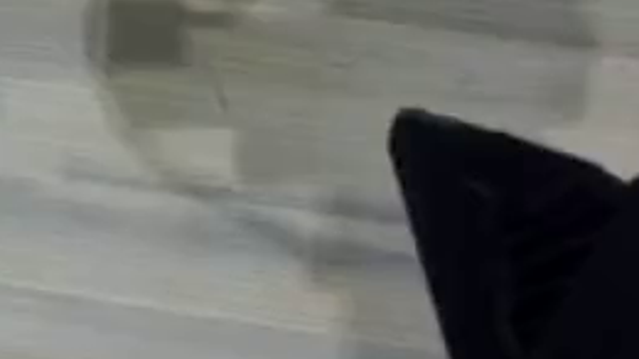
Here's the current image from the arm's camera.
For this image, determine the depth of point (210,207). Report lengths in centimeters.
40.3 cm
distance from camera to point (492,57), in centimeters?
39.0 cm
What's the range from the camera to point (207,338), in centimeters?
42.3 cm
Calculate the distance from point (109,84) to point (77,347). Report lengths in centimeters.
12.8 cm
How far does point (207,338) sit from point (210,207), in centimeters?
6.4 cm
